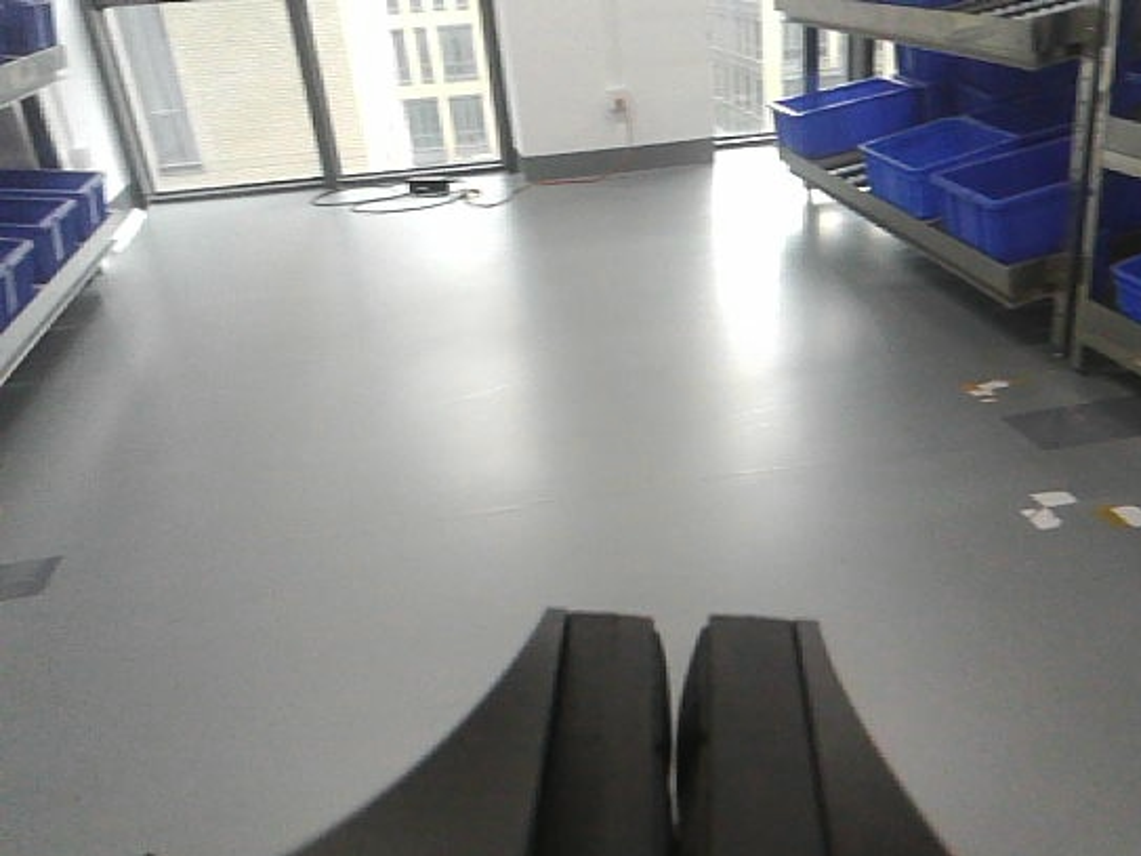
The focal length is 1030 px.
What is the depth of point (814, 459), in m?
2.137
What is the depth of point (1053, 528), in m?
1.837
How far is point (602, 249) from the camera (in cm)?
364.3
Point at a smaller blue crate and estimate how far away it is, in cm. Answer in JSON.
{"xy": [940, 137], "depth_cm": 316.2}
